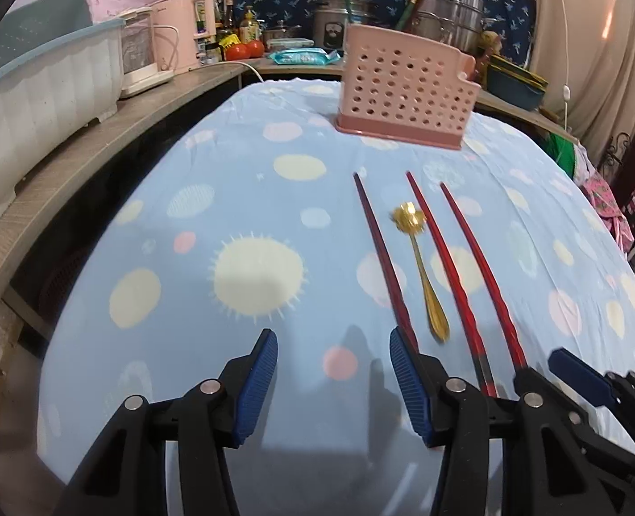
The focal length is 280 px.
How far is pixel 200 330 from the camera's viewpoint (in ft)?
0.496

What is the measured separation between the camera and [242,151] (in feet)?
0.943

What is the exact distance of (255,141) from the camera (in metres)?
0.304

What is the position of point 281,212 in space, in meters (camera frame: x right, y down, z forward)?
(-0.030, -0.037, 0.222)

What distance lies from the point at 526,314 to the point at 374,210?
155mm

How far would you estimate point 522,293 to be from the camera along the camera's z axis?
0.175 metres

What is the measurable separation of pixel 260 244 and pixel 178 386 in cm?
11.3

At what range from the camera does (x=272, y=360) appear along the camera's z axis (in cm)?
11.2

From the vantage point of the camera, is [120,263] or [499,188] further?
[499,188]

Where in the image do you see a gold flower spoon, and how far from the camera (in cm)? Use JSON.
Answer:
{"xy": [423, 265], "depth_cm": 19.1}

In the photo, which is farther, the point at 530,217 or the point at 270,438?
the point at 530,217

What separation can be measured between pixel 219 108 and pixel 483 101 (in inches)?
27.43

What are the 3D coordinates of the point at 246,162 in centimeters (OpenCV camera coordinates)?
(-7.5, -10.1, 27.2)

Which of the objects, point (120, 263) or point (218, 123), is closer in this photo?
point (120, 263)

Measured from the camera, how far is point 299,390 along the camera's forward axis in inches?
5.18

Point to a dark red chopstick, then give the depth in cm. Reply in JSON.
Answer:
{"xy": [383, 257], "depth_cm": 19.4}

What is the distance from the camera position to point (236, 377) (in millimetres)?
83

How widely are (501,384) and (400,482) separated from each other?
87mm

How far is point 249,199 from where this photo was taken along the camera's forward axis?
23.1 centimetres

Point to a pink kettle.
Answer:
(184, 30)
